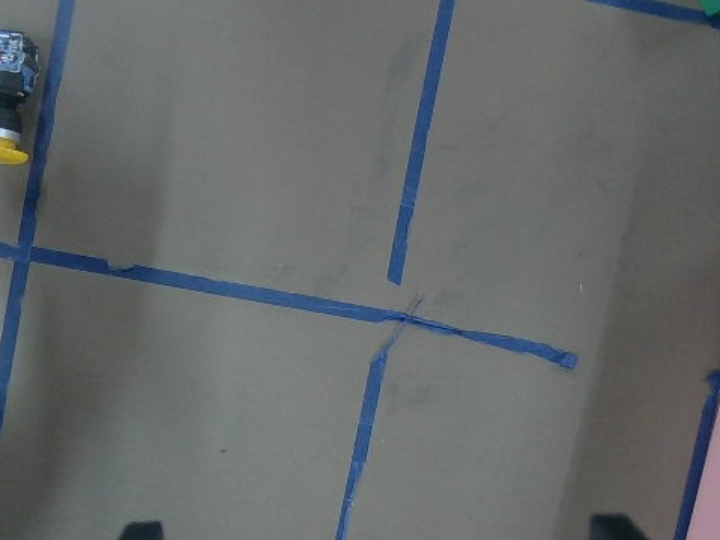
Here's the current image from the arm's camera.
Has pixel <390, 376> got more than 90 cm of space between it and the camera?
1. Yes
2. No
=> 2
